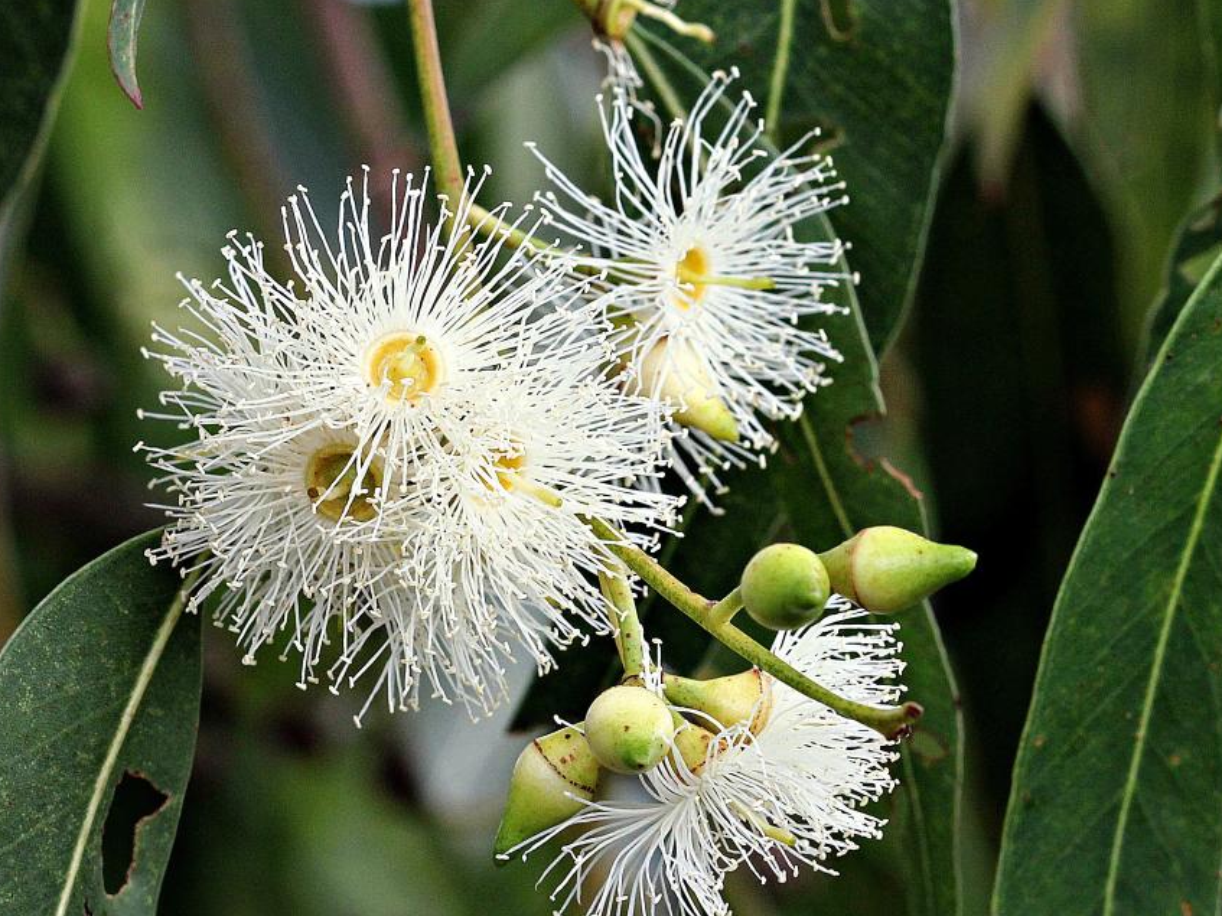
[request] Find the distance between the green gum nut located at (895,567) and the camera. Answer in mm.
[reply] ~265 millimetres
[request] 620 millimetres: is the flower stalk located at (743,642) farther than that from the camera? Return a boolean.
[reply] false
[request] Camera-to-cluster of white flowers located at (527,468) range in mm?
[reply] ~297 millimetres
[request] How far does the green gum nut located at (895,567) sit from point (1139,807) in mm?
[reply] ~56 millimetres
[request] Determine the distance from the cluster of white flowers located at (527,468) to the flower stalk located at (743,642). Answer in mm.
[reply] ~40 millimetres
